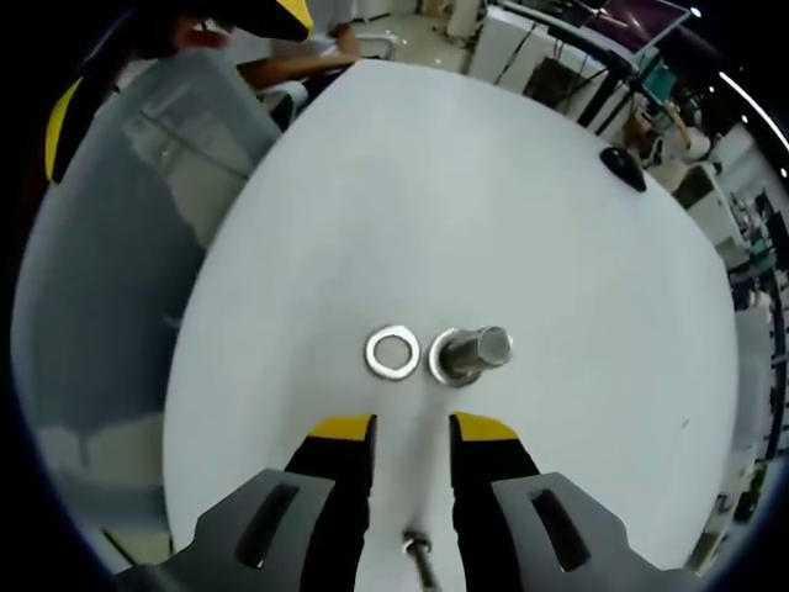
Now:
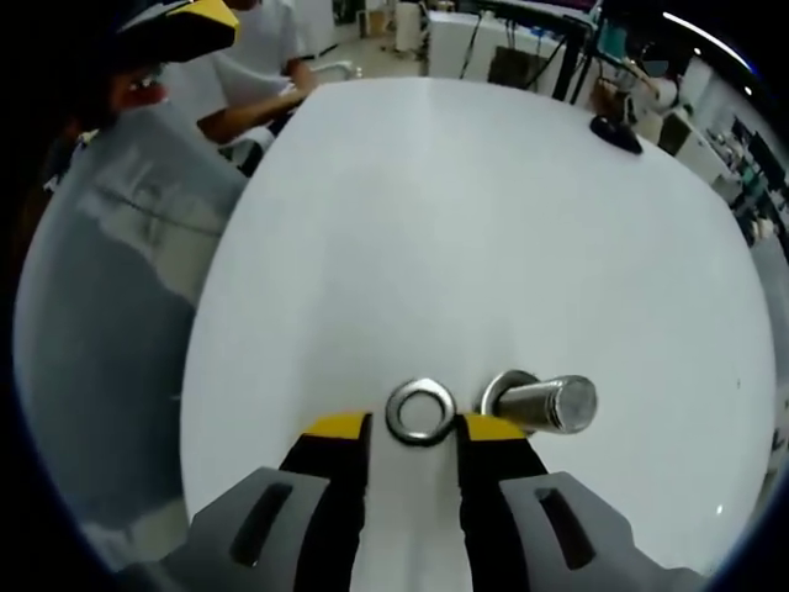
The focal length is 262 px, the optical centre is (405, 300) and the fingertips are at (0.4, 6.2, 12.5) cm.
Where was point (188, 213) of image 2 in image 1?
[212, 146]
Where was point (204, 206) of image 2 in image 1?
[233, 145]
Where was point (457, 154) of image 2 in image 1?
[470, 154]
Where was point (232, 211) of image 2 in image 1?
[260, 158]
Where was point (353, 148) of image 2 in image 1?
[381, 128]
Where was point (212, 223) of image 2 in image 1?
[239, 163]
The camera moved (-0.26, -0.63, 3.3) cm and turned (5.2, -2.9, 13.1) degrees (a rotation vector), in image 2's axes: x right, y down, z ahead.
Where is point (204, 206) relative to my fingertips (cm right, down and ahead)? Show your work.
In image 1: (233, 145)
Lens distortion: too large to triangulate
Depth ≈ 17.5 cm
Right of the camera ≈ -18.4 cm
Down from the camera ≈ -8.6 cm
Offset = (right, down, depth) - fingertips = (-18.4, -8.6, 17.5) - (0.4, 6.2, 12.5) = (-18.8, -14.8, 5.0) cm
Between the fingers? no
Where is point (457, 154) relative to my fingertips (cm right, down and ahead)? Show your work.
In image 1: (470, 154)
Lens distortion: too large to triangulate
Depth ≈ 20.2 cm
Right of the camera ≈ 4.6 cm
Down from the camera ≈ -12.9 cm
Offset = (right, down, depth) - fingertips = (4.6, -12.9, 20.2) - (0.4, 6.2, 12.5) = (4.2, -19.1, 7.7) cm
Between the fingers? no
